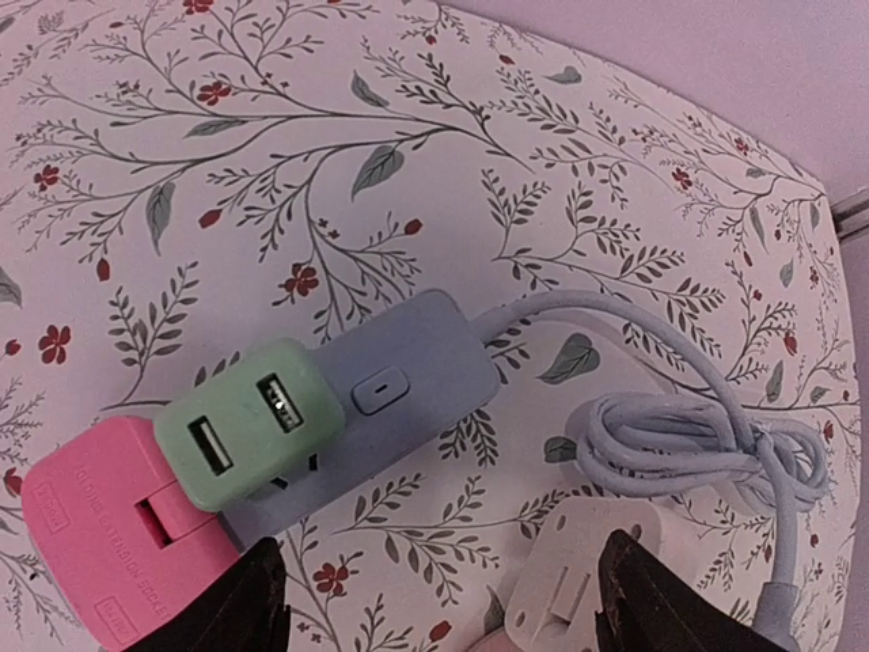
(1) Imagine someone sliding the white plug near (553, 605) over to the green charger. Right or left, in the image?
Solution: Left.
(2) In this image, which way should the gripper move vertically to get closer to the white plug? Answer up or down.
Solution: Down.
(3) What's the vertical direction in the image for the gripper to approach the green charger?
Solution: Up.
